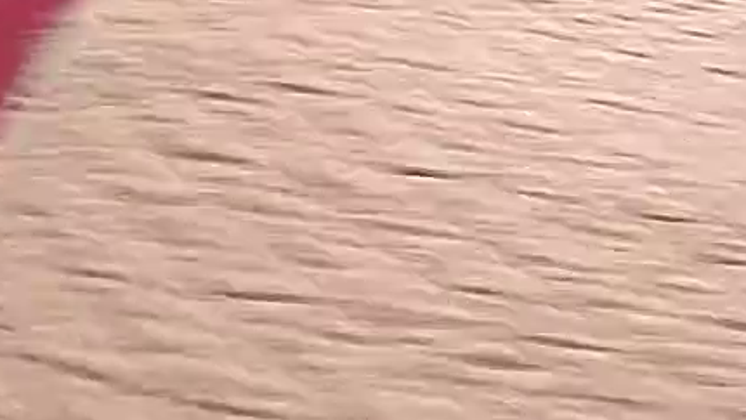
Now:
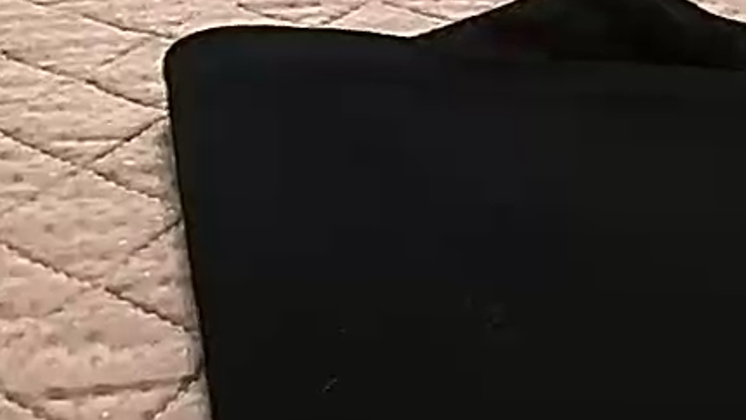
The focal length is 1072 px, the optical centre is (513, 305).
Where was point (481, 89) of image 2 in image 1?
out of view
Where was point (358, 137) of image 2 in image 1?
out of view
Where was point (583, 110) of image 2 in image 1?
out of view
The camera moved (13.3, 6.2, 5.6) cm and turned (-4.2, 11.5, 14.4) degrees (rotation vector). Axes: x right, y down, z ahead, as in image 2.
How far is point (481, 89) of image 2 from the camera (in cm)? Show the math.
Match in image 1: out of view, so can't triangulate
Estimated depth ≈ 22.8 cm
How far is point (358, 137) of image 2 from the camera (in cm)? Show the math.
Match in image 1: out of view, so can't triangulate
Estimated depth ≈ 20.7 cm
